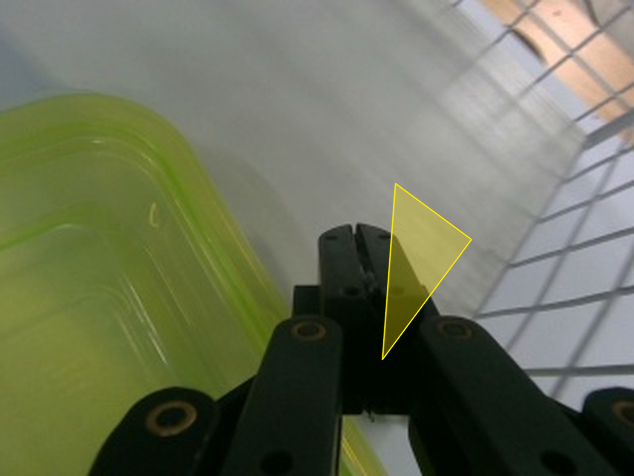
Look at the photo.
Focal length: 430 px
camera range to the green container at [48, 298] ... 124 millimeters
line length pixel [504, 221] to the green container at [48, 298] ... 157 millimeters
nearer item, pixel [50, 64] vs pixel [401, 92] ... pixel [50, 64]
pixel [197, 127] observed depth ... 138 millimeters
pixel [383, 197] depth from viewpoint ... 151 millimeters
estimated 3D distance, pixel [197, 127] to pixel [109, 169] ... 32 millimeters
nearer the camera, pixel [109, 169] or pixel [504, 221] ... pixel [109, 169]
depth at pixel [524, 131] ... 183 millimeters
